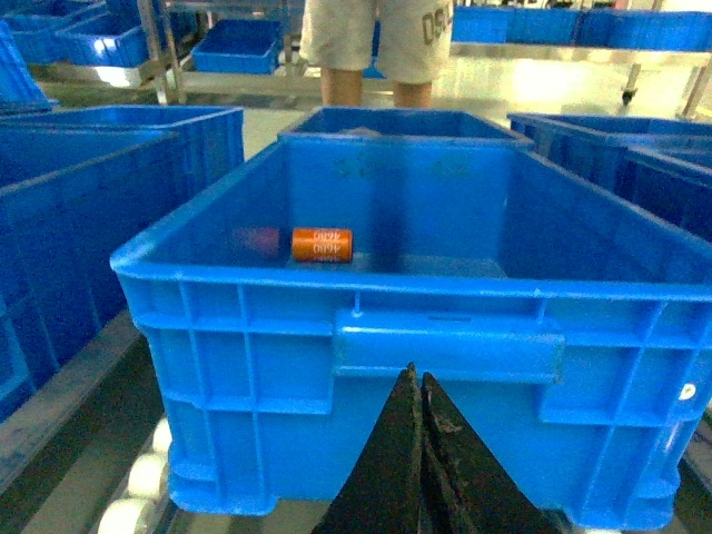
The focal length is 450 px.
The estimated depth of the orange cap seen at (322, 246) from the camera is 55.5 centimetres.
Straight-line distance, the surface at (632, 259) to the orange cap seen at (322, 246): 34.6 centimetres.
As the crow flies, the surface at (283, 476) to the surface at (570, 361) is 17.0 centimetres.
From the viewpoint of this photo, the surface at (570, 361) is 21.7 centimetres away.
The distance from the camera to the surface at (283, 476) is 25.8 centimetres.
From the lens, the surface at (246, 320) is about 20.4 centimetres away.
